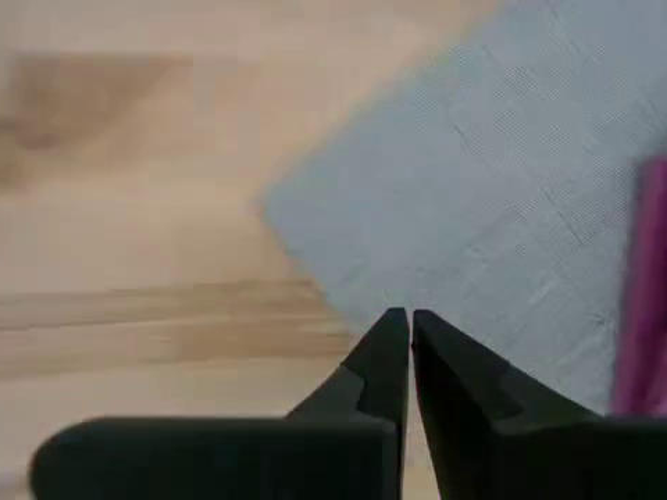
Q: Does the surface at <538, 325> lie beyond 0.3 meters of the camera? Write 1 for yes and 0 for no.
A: 0
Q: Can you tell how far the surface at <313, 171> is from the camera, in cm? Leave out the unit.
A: 15.5
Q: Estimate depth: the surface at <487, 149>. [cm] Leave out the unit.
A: 15.5
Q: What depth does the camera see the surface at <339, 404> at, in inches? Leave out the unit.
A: 2.4
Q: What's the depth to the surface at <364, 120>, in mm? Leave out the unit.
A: 155
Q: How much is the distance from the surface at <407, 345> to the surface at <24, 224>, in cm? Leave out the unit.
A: 13.2
